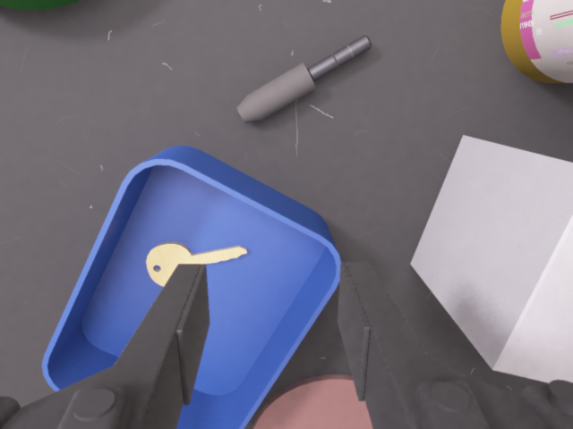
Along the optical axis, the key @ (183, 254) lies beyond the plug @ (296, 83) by 1.1 inches.
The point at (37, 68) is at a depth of 7.2 inches.
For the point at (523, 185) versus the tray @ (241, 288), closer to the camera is the point at (523, 185).
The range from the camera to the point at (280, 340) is 8.1 inches.
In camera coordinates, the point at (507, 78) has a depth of 7.5 inches.
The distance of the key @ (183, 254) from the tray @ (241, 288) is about 1.4 inches.
